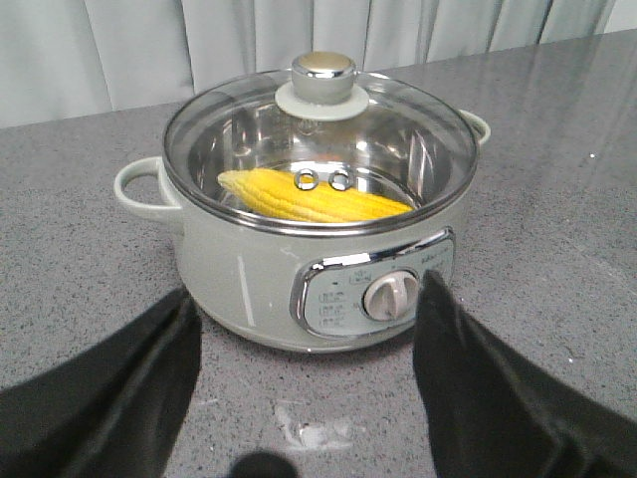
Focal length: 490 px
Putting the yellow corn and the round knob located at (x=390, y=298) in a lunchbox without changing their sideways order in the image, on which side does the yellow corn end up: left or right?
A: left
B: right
A

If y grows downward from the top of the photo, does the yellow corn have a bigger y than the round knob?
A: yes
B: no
B

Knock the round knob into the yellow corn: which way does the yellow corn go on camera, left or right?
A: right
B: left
B

